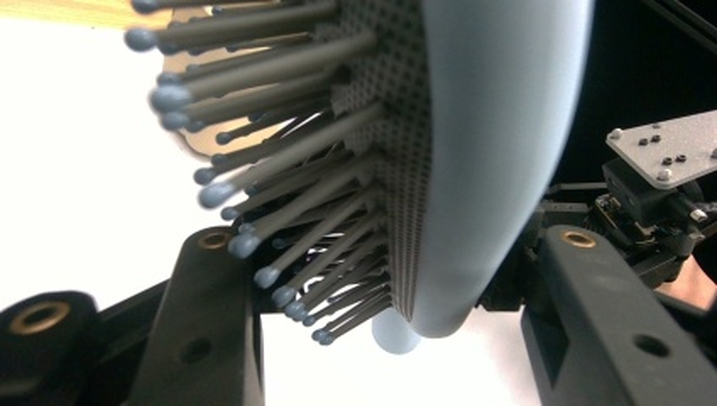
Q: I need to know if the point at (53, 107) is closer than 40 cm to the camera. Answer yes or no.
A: Yes.
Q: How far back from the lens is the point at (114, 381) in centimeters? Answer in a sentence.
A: From the lens, the point at (114, 381) is about 6.4 cm away.
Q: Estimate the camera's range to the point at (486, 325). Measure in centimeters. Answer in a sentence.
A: Along the camera's viewing axis, the point at (486, 325) is 33.6 cm out.
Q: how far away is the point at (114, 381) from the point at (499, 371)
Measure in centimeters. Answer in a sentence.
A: The vector from the point at (499, 371) to the point at (114, 381) has a length of 31.3 cm.
